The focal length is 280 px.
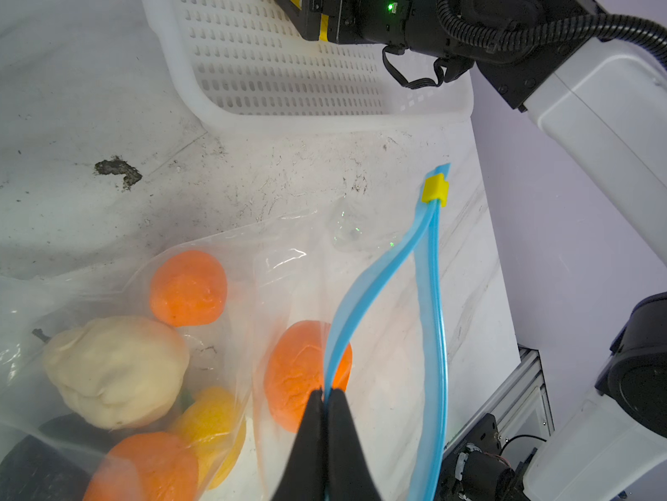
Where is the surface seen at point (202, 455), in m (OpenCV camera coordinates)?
(-0.093, 0.135, 0.199)

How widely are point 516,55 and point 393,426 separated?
15.61 inches

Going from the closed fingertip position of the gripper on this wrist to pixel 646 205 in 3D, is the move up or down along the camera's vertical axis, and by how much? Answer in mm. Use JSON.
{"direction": "up", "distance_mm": 76}

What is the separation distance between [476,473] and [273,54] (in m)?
0.589

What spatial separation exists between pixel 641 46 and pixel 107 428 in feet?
1.278

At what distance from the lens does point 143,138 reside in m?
0.246

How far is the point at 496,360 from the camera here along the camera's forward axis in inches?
21.21

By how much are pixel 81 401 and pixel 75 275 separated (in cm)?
9.2

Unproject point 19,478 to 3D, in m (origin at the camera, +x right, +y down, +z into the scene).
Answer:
(-0.209, 0.141, 0.184)

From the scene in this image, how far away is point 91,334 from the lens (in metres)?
0.179

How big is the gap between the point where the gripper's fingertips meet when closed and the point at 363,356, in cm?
28.3

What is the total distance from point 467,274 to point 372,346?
24.4cm

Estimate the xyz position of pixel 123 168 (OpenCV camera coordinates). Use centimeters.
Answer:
(-18.0, -6.5, 23.6)

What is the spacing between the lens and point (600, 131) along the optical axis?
18.1 centimetres

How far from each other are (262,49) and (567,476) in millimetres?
501

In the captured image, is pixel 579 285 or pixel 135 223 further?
pixel 579 285

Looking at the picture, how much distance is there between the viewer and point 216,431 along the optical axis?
21.1cm

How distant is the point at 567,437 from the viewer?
0.852 ft

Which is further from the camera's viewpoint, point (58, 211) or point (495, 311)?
point (495, 311)

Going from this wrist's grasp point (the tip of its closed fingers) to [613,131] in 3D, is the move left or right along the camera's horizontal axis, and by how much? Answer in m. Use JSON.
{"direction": "right", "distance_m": 0.177}

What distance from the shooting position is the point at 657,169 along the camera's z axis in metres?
0.170

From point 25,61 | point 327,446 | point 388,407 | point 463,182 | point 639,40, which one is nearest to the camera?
point 327,446

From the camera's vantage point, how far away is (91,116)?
0.744 feet

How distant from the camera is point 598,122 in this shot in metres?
0.181

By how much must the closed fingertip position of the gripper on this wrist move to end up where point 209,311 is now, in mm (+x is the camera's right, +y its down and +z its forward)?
(-94, -6, 123)

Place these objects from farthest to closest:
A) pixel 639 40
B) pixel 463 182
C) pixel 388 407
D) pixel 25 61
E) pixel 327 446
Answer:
pixel 463 182 > pixel 388 407 > pixel 25 61 > pixel 639 40 > pixel 327 446
